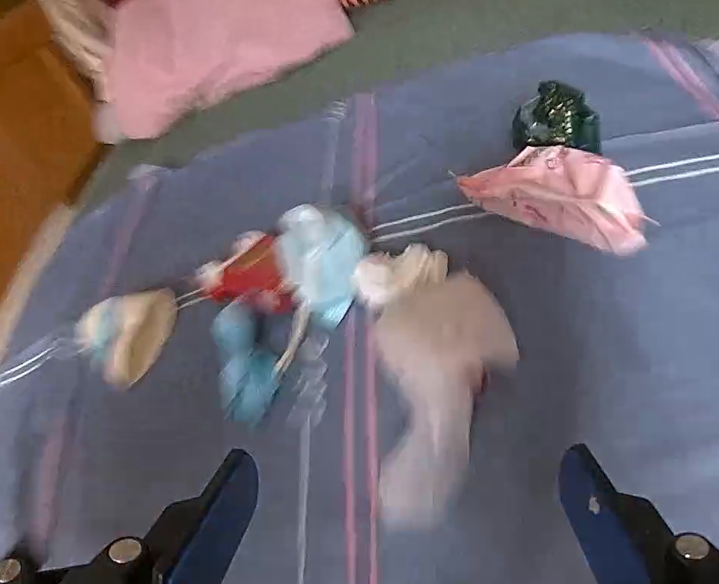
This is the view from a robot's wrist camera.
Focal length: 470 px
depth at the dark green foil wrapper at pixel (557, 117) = 30.6 centimetres
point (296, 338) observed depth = 32.6 centimetres
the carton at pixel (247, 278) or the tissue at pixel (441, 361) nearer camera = the tissue
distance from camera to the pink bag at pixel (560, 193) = 26.4 centimetres
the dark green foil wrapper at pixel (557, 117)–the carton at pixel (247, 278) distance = 25.9 centimetres
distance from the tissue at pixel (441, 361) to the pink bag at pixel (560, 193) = 13.2 centimetres
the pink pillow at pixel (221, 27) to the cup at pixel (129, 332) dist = 65.8 centimetres
